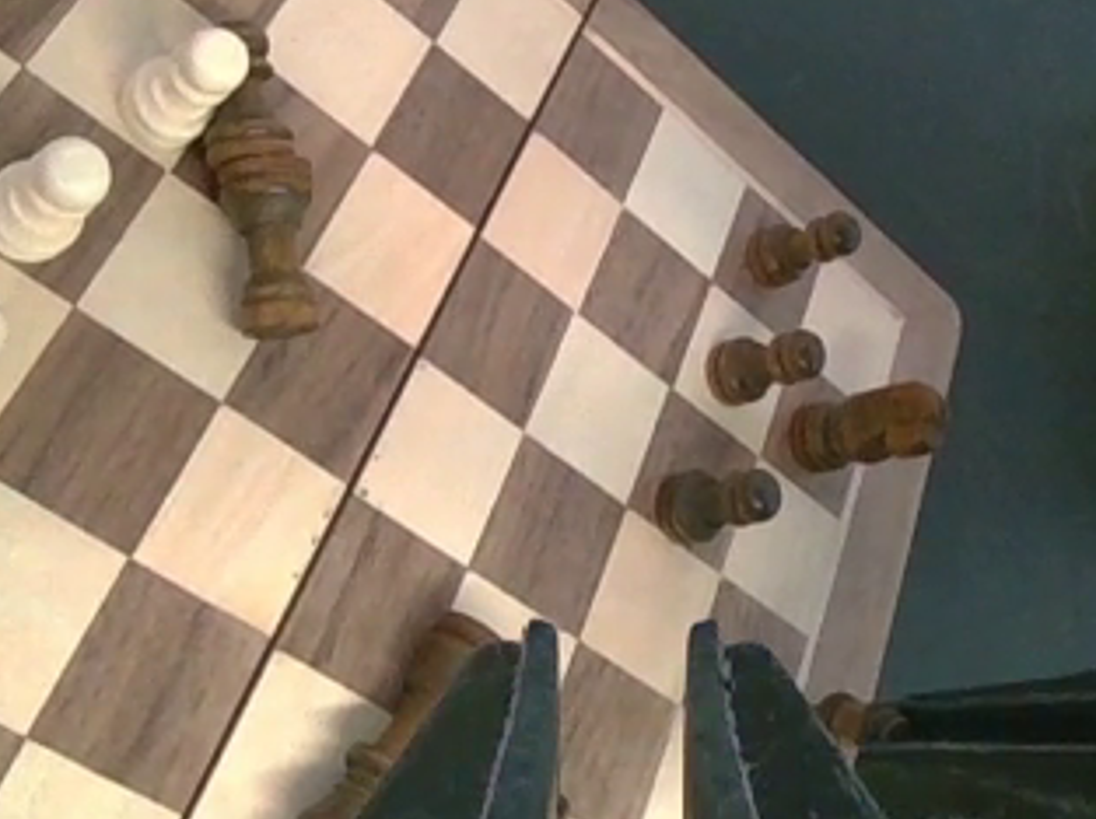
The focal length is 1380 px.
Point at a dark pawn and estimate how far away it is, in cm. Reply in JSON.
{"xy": [779, 250], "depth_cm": 33.1}
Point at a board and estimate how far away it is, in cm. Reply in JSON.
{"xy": [141, 572], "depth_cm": 22.3}
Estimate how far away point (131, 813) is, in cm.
21.2
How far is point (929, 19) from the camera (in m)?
0.460
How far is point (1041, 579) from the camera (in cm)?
41.9
